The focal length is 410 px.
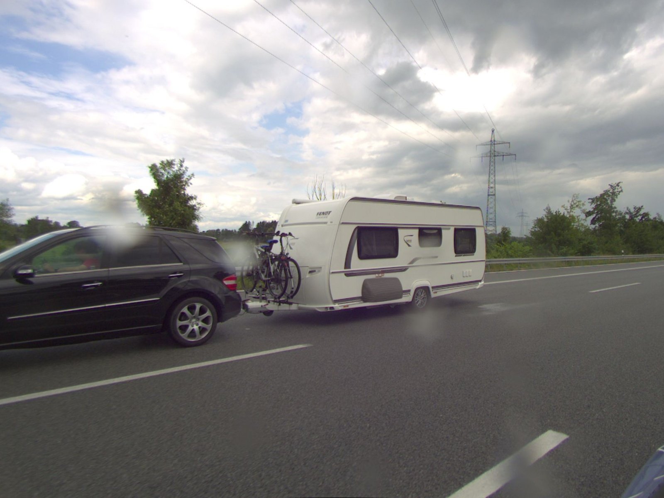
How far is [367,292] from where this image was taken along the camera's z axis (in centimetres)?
835

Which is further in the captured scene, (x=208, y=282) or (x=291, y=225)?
(x=291, y=225)

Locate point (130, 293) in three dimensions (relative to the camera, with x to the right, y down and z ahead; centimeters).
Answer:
(-275, 58, 569)

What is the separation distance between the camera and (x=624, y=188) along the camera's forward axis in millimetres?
69479

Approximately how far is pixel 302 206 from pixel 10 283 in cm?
594

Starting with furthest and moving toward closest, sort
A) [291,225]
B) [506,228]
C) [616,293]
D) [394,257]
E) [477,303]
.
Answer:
[506,228] → [616,293] → [477,303] → [394,257] → [291,225]

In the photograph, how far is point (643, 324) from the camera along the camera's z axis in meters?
7.77

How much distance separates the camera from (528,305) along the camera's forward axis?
33.5ft

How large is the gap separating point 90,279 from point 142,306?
2.41ft

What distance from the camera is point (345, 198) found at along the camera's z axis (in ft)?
28.7

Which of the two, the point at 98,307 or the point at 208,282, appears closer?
the point at 98,307

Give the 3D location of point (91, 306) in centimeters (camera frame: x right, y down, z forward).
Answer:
(-310, 71, 538)

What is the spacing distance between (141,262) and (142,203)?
51.0 feet

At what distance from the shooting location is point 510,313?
354 inches

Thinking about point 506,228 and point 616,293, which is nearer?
point 616,293

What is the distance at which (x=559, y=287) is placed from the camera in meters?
14.5

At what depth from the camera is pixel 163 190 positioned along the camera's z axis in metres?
20.4

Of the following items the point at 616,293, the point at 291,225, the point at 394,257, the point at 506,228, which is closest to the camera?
the point at 291,225

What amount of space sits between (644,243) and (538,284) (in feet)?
222

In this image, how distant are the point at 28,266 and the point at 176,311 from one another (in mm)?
1875

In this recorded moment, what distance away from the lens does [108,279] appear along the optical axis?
5.57m

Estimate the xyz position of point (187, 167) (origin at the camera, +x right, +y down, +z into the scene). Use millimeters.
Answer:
(-7099, -3862, 20346)

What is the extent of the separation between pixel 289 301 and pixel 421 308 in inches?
129
